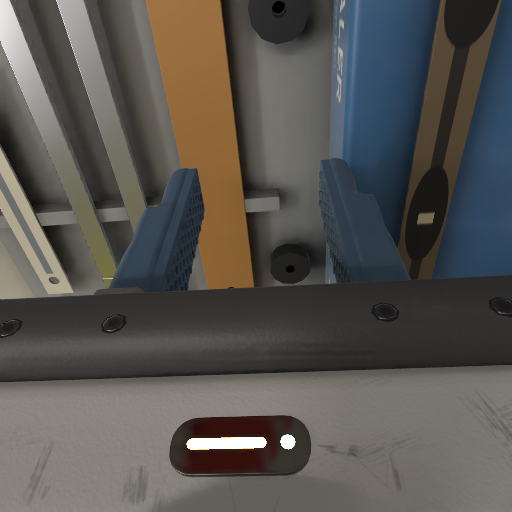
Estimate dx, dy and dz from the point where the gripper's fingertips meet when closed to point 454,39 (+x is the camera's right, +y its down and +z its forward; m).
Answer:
(0.068, -0.047, -0.024)

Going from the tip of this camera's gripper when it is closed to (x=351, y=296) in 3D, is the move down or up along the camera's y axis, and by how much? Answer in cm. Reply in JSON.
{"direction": "down", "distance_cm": 3.7}

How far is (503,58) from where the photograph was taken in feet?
0.509

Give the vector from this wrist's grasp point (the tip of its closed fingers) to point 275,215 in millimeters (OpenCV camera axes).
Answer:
(11, 2, 101)

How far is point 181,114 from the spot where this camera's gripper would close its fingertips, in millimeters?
78

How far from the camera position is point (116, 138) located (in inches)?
8.45

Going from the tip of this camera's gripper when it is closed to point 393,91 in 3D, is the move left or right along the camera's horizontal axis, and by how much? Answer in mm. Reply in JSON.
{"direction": "right", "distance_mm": 55}

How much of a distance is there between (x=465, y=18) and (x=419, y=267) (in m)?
0.110

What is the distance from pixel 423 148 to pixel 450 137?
0.011m

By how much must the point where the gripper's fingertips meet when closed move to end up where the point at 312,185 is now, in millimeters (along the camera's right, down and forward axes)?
(34, -16, 87)

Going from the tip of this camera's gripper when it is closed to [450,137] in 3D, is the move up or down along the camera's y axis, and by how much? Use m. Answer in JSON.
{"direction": "up", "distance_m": 0.019}

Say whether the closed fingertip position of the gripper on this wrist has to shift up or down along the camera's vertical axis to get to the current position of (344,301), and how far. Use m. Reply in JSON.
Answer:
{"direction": "down", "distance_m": 0.037}

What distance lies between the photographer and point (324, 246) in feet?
0.912

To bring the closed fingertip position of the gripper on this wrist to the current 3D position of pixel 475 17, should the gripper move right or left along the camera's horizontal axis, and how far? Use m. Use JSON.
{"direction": "right", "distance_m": 0.073}

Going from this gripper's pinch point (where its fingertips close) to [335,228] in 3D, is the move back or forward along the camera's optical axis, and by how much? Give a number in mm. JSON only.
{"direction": "back", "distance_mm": 40}

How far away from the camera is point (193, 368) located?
65mm

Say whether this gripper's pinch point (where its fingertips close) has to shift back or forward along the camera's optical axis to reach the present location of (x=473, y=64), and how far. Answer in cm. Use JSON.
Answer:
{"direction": "back", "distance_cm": 1.9}

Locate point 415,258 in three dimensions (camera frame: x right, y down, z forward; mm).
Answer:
(80, 1, 197)

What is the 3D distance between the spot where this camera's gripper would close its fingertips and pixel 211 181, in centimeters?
7.8
